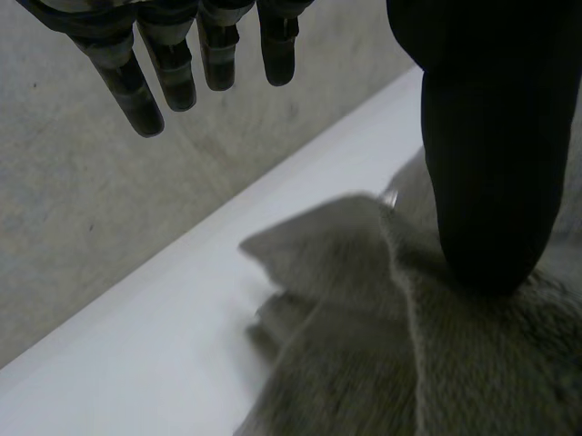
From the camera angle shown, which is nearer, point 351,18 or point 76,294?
point 76,294

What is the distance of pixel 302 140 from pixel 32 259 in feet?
1.666

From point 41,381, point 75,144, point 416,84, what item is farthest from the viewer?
point 416,84

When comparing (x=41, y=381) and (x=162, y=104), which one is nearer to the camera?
(x=41, y=381)

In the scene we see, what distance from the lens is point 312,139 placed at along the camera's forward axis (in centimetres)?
72.7

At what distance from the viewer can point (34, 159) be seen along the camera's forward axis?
539 mm

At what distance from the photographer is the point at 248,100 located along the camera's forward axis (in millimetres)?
665

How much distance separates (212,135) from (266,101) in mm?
127

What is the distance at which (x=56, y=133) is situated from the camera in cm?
54.7

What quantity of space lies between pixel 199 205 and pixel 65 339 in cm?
29.0

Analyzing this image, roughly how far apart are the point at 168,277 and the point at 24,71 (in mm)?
373

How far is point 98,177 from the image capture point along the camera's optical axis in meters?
0.577

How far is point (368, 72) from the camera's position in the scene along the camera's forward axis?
30.18 inches

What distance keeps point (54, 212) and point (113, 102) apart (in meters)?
0.199

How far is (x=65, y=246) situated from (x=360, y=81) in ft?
2.110

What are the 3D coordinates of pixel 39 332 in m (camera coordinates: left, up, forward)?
(0.402, -0.179, 0.564)

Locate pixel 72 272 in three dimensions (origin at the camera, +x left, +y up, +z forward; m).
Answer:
(0.357, -0.083, 0.576)

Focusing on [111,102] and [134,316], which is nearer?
[134,316]

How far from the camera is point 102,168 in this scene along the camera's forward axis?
578 mm

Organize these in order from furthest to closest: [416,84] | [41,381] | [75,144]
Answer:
1. [416,84]
2. [75,144]
3. [41,381]

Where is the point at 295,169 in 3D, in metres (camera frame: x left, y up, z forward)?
(-0.006, 0.090, 0.625)

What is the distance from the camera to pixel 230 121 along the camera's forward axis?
0.656 meters

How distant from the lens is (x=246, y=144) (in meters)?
0.673
